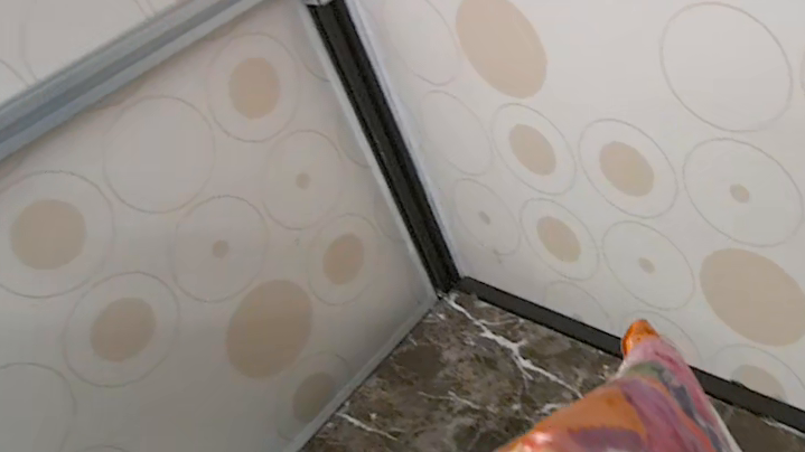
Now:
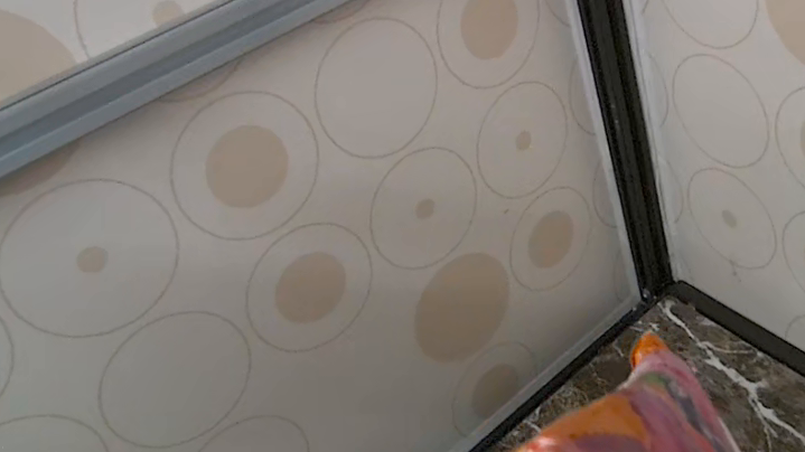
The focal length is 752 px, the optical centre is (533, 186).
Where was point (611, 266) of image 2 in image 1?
[405, 274]
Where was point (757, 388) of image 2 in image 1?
[518, 346]
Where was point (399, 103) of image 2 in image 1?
[182, 164]
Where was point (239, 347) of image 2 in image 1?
[62, 389]
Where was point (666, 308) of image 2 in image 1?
[451, 300]
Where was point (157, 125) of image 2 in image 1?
out of view
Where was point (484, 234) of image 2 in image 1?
[280, 262]
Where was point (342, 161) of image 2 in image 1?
[137, 218]
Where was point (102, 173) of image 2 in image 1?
out of view
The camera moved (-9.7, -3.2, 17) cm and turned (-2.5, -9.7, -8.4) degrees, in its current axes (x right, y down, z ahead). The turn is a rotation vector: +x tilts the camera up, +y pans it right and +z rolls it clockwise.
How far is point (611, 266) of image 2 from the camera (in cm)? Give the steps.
In image 1: (405, 274)
Lens distortion: small
Without the rotation = (405, 274) rotated by (2.5, 9.7, 8.4) degrees = (524, 230)
Shift in x = 524 - 611 = -87 px
Pixels from centre = 524 - 533 = -9 px
Depth = (focal length * move right - pixels from centre * move ahead) / shift = (752 * (-9.7) - (-9) * 17) / (-87) = (-7294.4 - (-153)) / (-87) = -7141.4 / (-87) = 82.1 cm
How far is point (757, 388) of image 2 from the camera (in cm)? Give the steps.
In image 1: (518, 346)
Lens distortion: small, but non-square pixels can throw off triangulation
Depth ≈ 67.5 cm
